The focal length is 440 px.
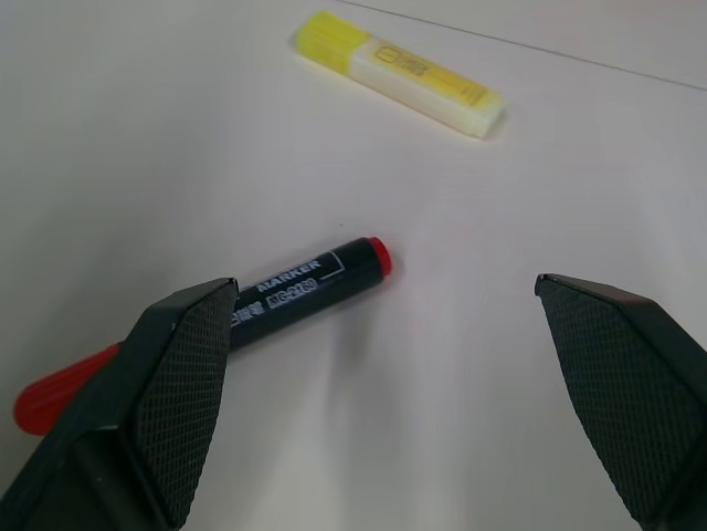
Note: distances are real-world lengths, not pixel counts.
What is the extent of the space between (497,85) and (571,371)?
20.6 centimetres

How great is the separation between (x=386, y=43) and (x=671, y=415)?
8.26 inches

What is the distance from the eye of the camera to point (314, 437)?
140mm

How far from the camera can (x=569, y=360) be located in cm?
8.8

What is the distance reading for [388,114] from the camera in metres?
0.229

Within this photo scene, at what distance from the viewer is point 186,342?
0.071 meters

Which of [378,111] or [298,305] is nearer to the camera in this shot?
[298,305]

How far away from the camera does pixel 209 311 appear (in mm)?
84

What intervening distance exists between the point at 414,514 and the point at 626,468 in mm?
78

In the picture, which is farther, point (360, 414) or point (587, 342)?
point (360, 414)

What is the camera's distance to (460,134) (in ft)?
0.735

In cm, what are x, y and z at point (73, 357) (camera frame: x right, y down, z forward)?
(-9.1, 3.1, 14.4)

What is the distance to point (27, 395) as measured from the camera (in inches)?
4.90

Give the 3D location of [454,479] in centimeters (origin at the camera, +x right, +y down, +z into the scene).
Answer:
(3.3, 6.7, 13.6)

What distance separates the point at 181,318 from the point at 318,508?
0.088 metres

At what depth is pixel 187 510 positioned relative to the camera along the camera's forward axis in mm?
69

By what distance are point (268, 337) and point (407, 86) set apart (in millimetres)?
140

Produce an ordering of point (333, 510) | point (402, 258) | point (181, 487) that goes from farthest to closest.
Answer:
point (402, 258) → point (333, 510) → point (181, 487)

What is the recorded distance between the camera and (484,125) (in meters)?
0.208

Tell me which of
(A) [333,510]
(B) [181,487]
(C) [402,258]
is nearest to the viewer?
(B) [181,487]

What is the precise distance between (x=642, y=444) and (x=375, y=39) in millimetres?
212

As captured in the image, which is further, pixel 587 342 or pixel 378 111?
pixel 378 111

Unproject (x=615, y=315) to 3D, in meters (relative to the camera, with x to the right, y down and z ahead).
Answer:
(0.044, 0.008, 0.072)
